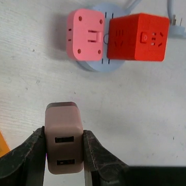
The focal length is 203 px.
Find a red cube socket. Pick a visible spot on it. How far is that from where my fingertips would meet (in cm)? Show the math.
Where the fingertips would meet: pixel (65, 134), depth ≈ 14.9 cm
Red cube socket: pixel (138, 36), depth ≈ 25.8 cm
Ahead = object depth − fingertip depth = 25.8 − 14.9 = 10.9 cm
Right of the fingertips ≈ 9.0 cm
Down from the fingertips ≈ -11.3 cm
Straight-line distance = √(ahead² + right² + down²) = √(10.9² + 9.0² + (-11.3)²) = 18.1 cm
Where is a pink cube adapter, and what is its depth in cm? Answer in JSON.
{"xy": [86, 35], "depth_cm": 26.7}
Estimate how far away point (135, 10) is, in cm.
35.1
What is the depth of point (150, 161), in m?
0.48
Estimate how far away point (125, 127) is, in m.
0.41
